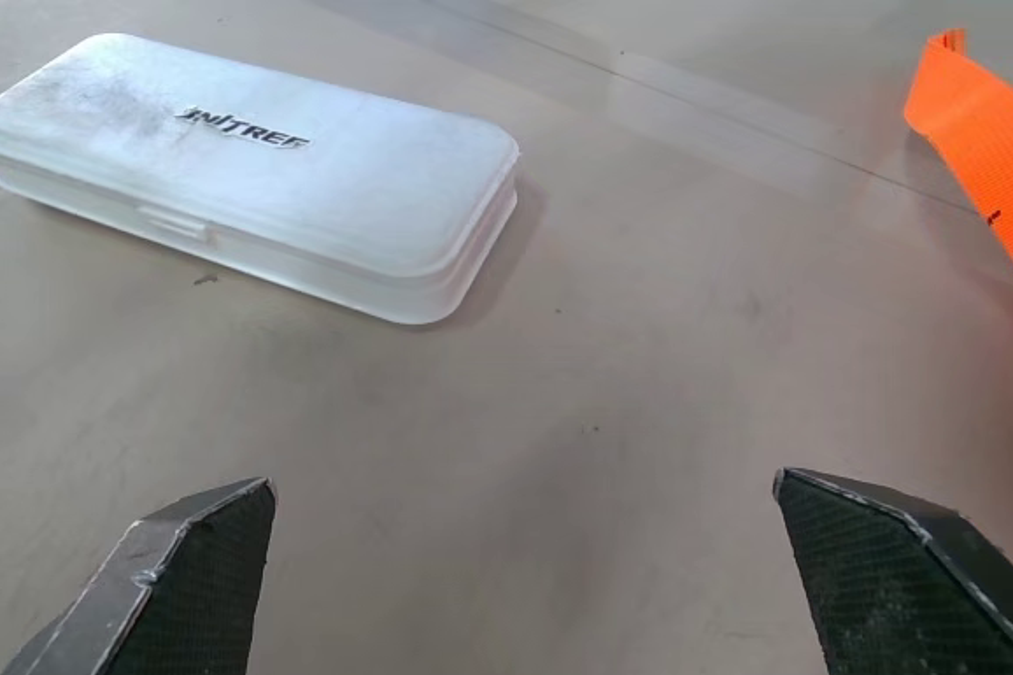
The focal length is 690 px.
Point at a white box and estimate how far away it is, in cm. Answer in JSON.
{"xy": [370, 202], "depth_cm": 19.0}
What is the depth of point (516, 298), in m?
0.20
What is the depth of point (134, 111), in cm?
20.9
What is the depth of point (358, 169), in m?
0.20
